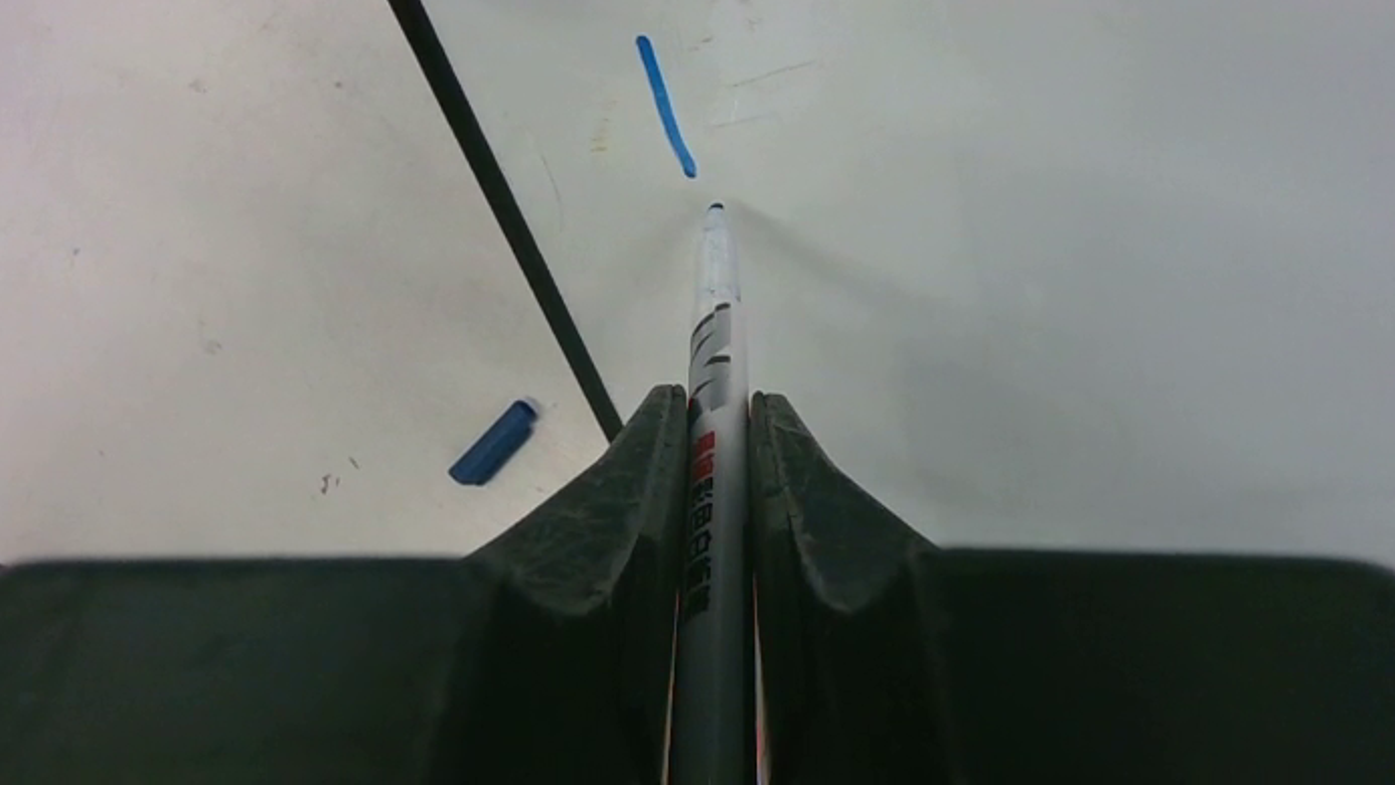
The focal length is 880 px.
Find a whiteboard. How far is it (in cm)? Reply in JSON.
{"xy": [1136, 222], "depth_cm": 22.0}
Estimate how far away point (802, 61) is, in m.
0.18
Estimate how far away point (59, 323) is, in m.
0.41
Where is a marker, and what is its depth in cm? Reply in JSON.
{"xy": [713, 312], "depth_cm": 15.4}
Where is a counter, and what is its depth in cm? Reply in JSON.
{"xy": [129, 182], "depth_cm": 40.4}
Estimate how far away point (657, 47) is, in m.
0.17
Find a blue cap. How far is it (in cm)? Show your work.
Position in the image: (494, 441)
Edge pixels: (460, 484), (536, 405)
Apparent size = √((536 - 460)² + (484 - 405)²) = 110 px
True size ≈ 4.5 cm
Distance = focal length · true size / apparent size = 880 · 4.5 / 110 = 36.0 cm
